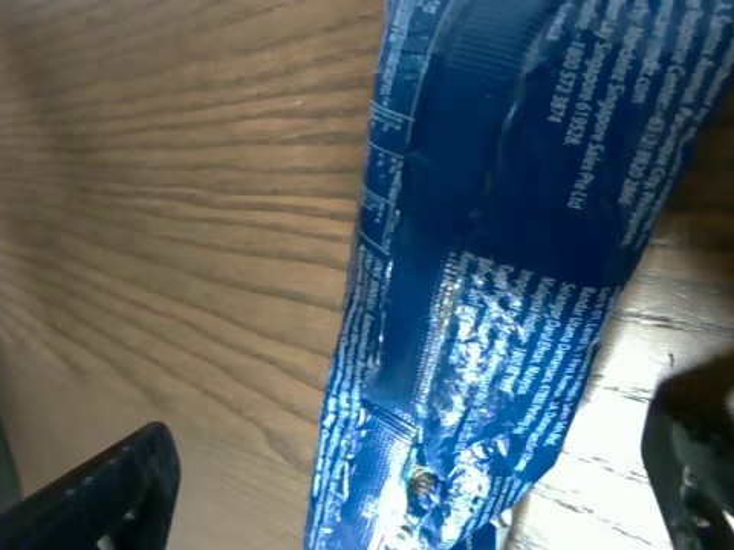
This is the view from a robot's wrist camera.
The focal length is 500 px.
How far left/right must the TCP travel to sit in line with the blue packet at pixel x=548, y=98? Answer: 21 mm to the right
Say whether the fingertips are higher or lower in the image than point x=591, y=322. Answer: lower
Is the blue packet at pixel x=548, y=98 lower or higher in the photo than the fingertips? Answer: higher
